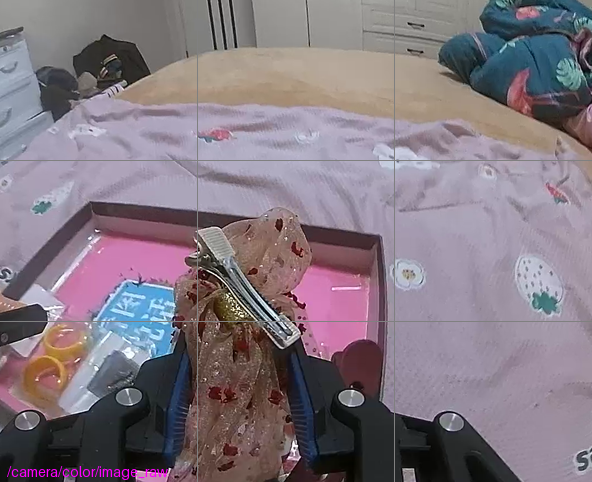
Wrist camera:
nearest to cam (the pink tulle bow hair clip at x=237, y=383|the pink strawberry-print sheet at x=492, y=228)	the pink tulle bow hair clip
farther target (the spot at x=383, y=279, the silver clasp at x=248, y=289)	the spot at x=383, y=279
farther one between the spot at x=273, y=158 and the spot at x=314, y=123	the spot at x=314, y=123
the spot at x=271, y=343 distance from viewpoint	10.6 cm
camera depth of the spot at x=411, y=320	25.5 cm
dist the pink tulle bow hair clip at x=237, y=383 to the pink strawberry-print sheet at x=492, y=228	34.1 cm
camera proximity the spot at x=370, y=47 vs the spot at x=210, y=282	the spot at x=210, y=282
